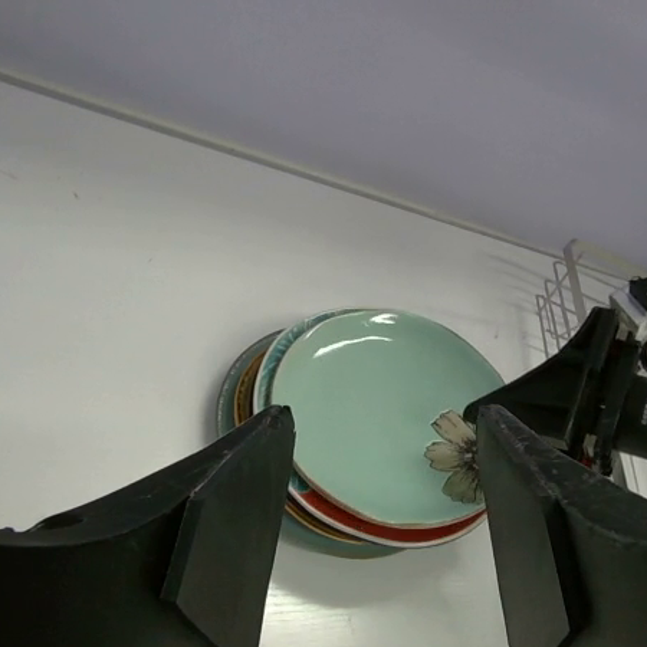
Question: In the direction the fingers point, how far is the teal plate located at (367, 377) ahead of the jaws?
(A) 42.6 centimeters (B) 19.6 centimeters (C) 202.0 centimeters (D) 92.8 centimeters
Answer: (B) 19.6 centimeters

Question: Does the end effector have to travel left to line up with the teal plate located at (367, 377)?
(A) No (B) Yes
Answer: (B) Yes

